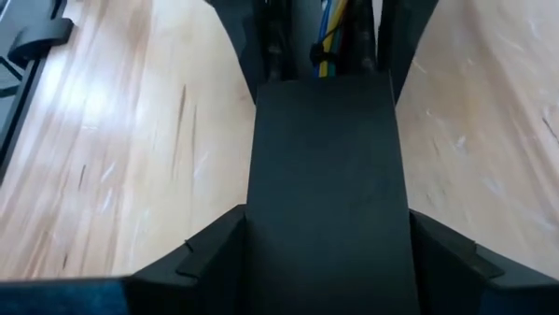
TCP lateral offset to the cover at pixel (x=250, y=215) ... Left 24 millimetres.
